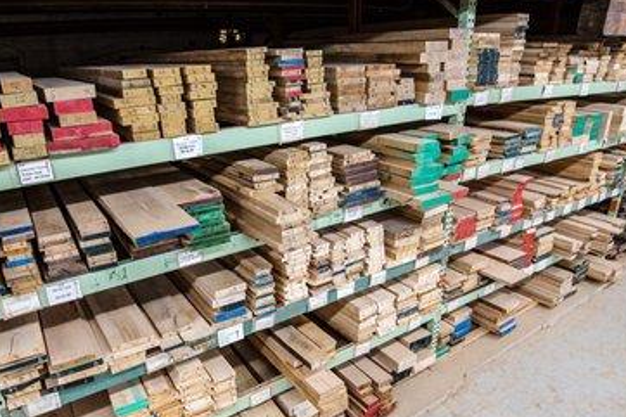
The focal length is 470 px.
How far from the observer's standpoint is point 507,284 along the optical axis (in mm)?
3905

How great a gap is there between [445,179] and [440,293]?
0.81 m

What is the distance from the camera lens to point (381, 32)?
3093mm

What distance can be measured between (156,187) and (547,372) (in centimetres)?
310

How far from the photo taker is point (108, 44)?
13.5ft

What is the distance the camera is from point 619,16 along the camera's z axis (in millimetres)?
3533

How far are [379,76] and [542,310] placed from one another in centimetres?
294

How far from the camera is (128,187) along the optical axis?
2.25m

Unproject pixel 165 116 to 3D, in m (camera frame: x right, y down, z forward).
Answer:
(-0.58, -0.35, 1.84)

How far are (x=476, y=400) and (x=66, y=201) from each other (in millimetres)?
2862

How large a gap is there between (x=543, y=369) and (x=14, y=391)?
11.4ft

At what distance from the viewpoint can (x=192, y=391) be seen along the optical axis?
2227mm

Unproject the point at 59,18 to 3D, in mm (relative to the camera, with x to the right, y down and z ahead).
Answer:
(-2083, -1542, 3878)

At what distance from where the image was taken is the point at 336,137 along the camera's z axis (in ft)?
10.2

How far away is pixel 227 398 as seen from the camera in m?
2.36

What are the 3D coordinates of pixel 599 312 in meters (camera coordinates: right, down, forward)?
(2.54, 0.94, 4.28)

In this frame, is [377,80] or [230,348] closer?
[377,80]

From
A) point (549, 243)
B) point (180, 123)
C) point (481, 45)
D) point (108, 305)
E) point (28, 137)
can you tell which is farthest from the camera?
point (549, 243)

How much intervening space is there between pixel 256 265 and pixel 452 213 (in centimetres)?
144

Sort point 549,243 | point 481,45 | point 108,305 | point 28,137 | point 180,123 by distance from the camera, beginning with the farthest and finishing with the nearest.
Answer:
point 549,243
point 481,45
point 108,305
point 180,123
point 28,137

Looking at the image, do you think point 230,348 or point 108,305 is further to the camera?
point 230,348

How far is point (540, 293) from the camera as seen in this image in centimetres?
426
